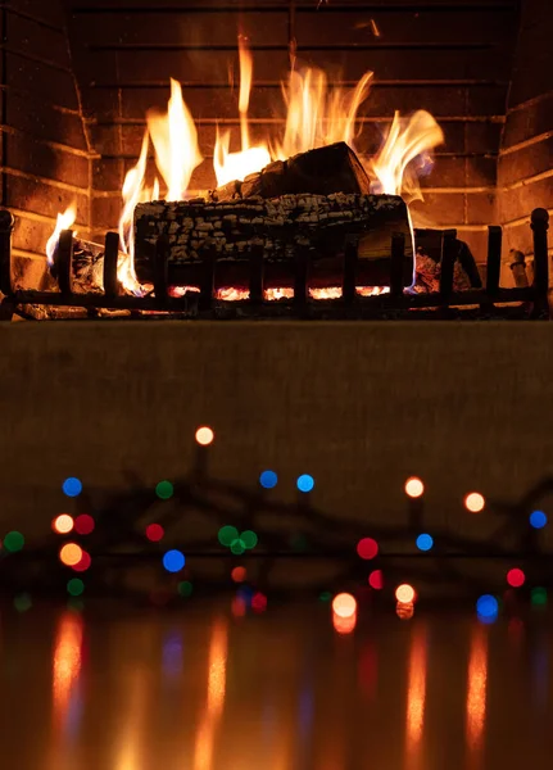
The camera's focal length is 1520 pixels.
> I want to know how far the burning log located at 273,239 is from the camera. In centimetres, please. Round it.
209
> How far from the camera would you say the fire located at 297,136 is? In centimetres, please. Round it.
254
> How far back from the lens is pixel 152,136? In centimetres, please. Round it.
255
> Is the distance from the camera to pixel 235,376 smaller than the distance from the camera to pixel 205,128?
Yes.
